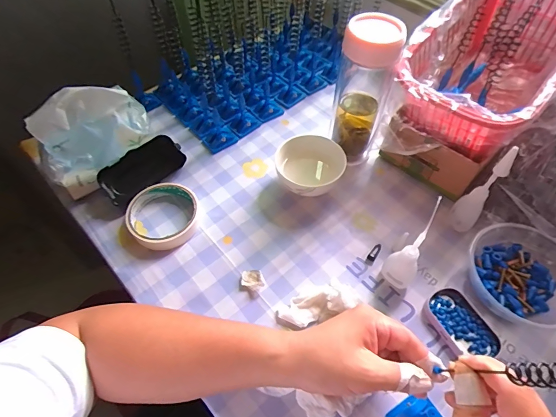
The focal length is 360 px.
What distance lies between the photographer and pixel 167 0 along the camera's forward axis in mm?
482

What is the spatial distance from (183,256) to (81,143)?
0.20 metres

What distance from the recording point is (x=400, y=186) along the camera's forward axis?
19.18 inches

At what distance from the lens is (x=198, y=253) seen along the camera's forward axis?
42.4 centimetres

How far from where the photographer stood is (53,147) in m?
0.44

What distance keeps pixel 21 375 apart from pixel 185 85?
43.7 centimetres

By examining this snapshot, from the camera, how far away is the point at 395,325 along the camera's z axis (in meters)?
0.30

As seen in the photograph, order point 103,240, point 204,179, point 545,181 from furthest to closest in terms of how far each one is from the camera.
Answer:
point 204,179
point 103,240
point 545,181

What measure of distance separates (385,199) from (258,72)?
290mm

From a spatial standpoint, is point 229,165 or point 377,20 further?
point 229,165

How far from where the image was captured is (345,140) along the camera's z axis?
481 mm

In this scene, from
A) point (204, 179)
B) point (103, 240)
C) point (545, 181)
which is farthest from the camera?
point (204, 179)

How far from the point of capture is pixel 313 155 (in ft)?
1.61

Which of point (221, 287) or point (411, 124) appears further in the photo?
point (411, 124)

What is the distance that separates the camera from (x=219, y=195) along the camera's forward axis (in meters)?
0.47

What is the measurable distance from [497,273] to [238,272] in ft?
0.95

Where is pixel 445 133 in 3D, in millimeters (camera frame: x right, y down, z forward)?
(200, -90, 424)

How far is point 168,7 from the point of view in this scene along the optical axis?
491mm

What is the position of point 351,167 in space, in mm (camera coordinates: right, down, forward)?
(105, -59, 506)

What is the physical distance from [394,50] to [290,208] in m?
0.21

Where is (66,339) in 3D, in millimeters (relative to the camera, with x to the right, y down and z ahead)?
(-175, 109, 294)

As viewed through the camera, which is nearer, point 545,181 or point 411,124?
point 545,181

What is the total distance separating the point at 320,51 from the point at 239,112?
0.23 m
